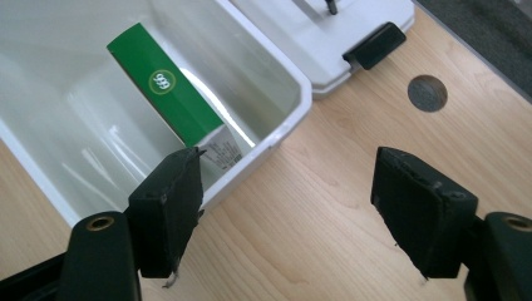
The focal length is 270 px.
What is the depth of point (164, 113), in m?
0.164
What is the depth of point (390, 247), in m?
0.291
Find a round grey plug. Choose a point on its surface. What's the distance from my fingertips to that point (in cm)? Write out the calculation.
Where the fingertips would meet: at (287, 166), depth: about 11.2 cm
Round grey plug: at (428, 93), depth: about 33.0 cm
Forward = object depth - fingertip depth = 33.0 - 11.2 = 21.8 cm
Right of the fingertips: about 19.0 cm
Down from the fingertips: about -7.6 cm
Distance = sqrt(forward^2 + right^2 + down^2) = sqrt(21.8^2 + 19.0^2 + (-7.6)^2) = 29.9 cm
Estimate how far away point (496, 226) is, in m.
0.061
